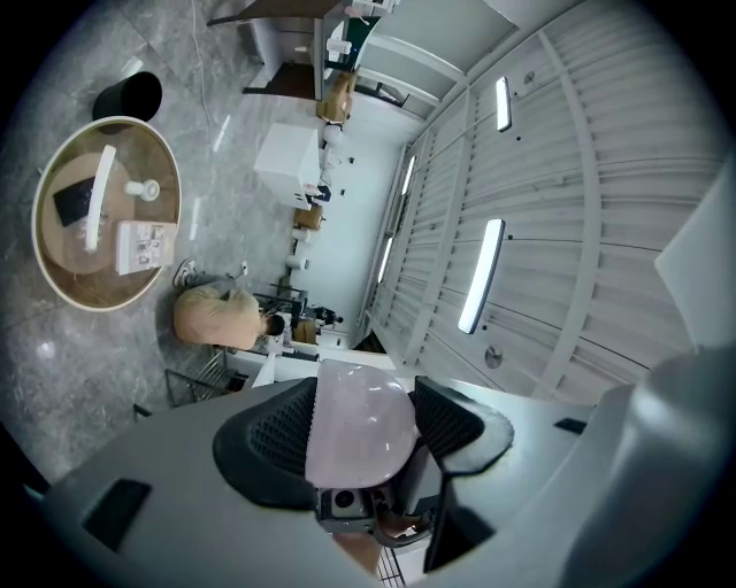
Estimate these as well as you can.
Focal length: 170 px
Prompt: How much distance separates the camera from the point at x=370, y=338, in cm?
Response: It's roughly 450.0 centimetres from the lens.

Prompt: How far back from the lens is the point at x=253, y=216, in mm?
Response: About 2006 millimetres.

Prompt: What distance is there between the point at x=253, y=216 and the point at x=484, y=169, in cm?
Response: Around 341.0 centimetres, point to point.

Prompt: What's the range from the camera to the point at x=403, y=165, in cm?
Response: That's 476.4 centimetres.

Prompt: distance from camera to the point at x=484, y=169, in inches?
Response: Somewhere near 77.8 inches.

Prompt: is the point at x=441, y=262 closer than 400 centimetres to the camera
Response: yes

